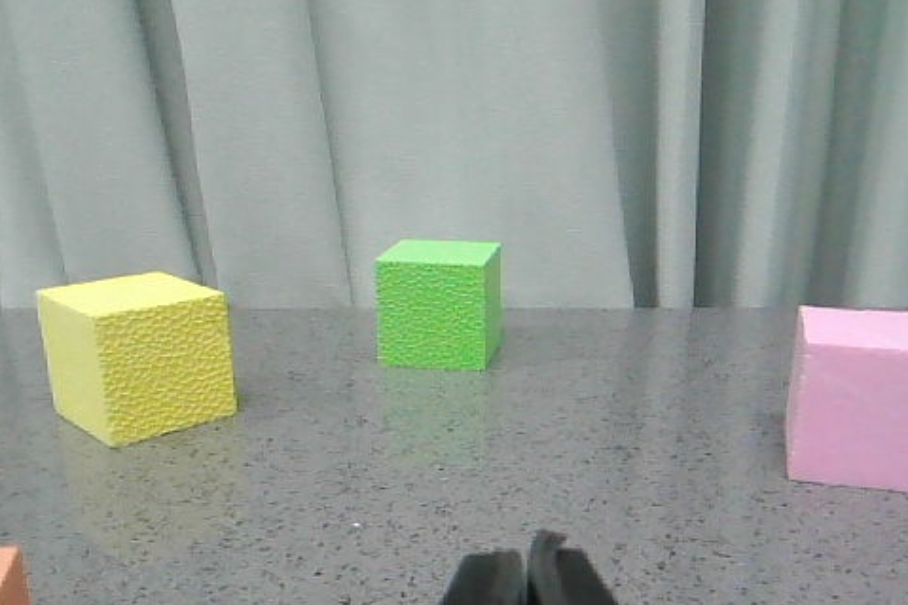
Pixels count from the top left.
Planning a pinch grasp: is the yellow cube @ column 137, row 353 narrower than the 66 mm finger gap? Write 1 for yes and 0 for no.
0
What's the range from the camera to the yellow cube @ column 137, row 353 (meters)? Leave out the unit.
0.404
